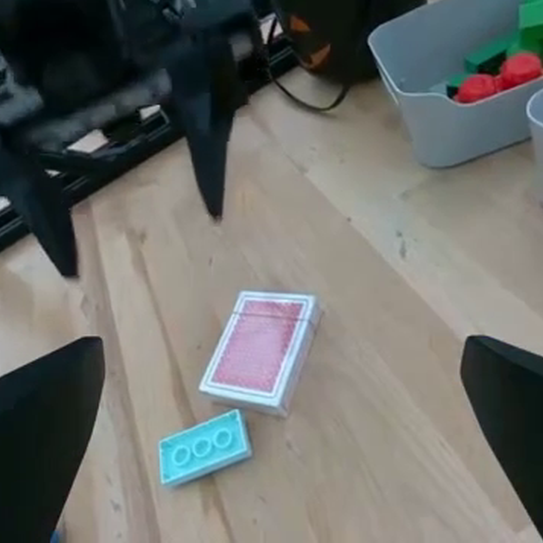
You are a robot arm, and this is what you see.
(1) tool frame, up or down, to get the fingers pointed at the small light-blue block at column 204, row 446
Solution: down
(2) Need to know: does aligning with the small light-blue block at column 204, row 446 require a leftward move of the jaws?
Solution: yes
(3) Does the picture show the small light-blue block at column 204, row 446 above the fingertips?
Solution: no
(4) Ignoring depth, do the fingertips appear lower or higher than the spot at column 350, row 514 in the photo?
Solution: higher
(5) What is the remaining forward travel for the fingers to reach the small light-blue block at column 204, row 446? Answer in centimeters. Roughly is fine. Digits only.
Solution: 18
